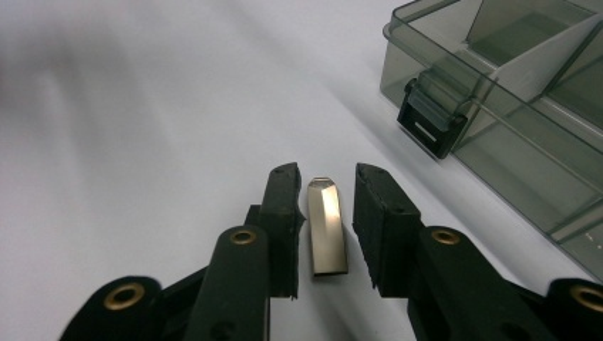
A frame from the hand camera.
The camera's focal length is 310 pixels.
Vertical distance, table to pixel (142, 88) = 0.0 centimeters.
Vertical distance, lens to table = 11.0 centimeters.
